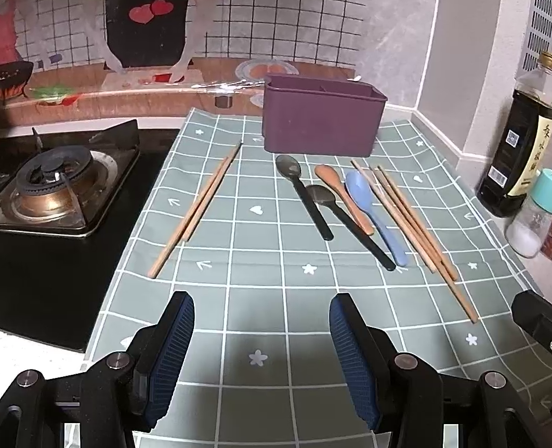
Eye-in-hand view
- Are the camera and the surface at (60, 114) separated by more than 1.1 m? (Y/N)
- N
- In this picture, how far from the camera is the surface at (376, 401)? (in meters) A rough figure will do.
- About 0.07 m
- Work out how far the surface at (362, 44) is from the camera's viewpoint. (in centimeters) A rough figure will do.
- About 52 cm
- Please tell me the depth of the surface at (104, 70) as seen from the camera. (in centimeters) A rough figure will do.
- About 51 cm
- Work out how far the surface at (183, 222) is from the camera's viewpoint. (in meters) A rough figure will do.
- About 0.33 m
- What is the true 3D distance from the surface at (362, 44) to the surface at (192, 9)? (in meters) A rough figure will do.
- About 0.32 m
